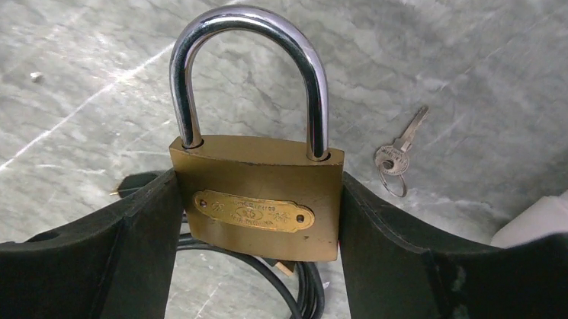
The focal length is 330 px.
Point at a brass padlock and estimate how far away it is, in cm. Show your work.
Position in the image: (259, 183)
Opposite edges: (180, 132), (327, 133)
Apparent size = √((327 − 180)² + (133 − 132)²) = 147 px
Real size ≈ 5.4 cm
Distance = focal length × real size / apparent size = 330 × 5.4 / 147 = 12.1 cm
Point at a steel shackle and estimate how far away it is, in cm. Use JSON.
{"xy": [230, 17], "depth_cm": 9.9}
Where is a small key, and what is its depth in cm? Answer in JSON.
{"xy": [392, 158], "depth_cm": 19.2}
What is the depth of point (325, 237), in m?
0.128
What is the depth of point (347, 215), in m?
0.115
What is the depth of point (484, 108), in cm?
18.0
